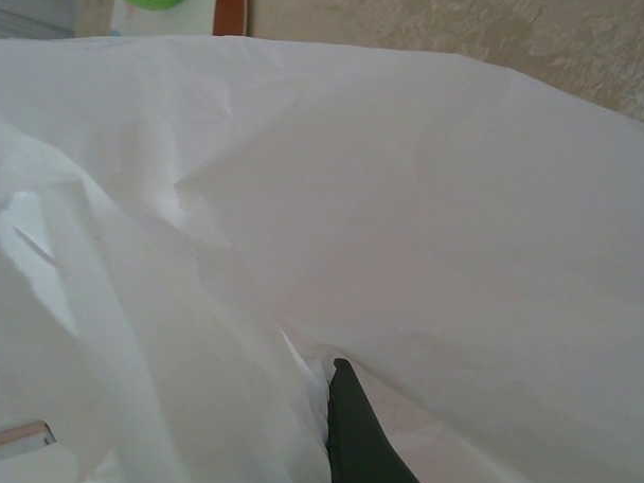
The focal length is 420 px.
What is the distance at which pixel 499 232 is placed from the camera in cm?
18.5

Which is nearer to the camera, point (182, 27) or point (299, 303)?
point (299, 303)

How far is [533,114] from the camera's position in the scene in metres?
0.18

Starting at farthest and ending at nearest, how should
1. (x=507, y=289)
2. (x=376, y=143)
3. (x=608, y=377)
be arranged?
(x=376, y=143), (x=507, y=289), (x=608, y=377)

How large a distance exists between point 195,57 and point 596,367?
0.26 meters

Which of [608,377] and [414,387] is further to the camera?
[414,387]

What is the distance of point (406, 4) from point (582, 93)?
0.10m

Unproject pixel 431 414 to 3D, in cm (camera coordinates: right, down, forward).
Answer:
(5.2, 8.1, 19.5)

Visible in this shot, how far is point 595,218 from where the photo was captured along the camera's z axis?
0.527ft

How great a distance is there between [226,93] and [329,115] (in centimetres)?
6.3

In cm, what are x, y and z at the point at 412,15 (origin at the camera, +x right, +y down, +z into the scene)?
(4.8, -12.0, 22.0)

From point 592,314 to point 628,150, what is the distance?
2.54 inches

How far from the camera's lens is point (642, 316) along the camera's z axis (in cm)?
15.4

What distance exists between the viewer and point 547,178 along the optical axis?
17.3 cm

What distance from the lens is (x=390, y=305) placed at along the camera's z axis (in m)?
0.21

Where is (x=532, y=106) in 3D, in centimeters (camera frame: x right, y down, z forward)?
(9.2, -5.9, 18.0)

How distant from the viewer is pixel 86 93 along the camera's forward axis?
0.25 meters

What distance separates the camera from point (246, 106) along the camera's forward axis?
0.786 ft

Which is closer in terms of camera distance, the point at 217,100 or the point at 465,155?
the point at 465,155

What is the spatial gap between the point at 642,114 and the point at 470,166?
0.07 meters

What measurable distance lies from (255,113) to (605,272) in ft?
0.62

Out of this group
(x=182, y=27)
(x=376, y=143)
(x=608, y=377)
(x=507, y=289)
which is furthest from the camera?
(x=182, y=27)

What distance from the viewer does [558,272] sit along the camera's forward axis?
17.0 centimetres
